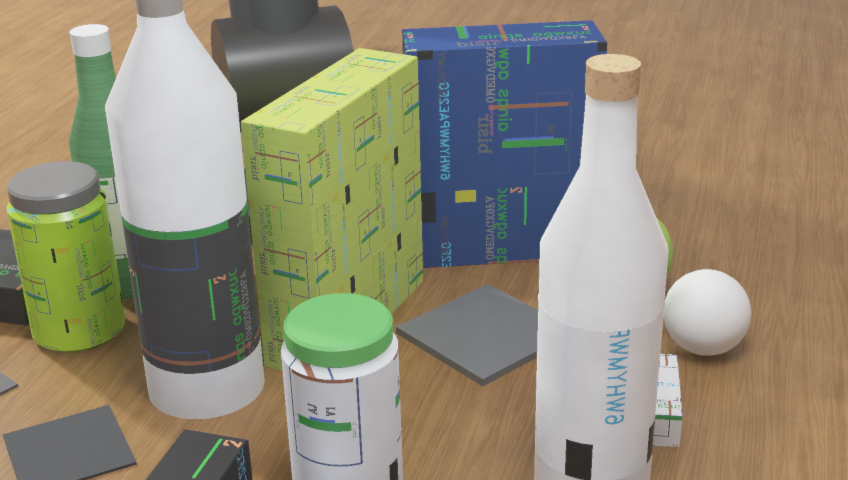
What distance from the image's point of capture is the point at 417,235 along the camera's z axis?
1.05 meters

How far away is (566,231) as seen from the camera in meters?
0.71

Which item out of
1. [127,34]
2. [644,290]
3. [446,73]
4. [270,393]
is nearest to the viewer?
[644,290]

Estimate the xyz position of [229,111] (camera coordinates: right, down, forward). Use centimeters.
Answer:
(-13.0, -8.6, 82.4)

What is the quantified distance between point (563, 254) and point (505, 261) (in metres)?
0.39

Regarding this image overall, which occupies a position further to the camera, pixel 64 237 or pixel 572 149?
pixel 572 149

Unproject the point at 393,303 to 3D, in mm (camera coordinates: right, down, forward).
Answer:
(-25, 53, 1030)

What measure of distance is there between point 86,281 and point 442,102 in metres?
0.32

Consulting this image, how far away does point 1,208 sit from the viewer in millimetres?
1227

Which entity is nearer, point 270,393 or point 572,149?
point 270,393

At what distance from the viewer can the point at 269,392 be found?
0.93 m

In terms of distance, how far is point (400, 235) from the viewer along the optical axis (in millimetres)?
1017

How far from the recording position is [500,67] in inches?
40.07

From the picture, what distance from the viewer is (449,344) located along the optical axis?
38.40 inches

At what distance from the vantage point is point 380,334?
2.433 feet

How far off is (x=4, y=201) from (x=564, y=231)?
2.395ft

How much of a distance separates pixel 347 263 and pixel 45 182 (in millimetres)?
240
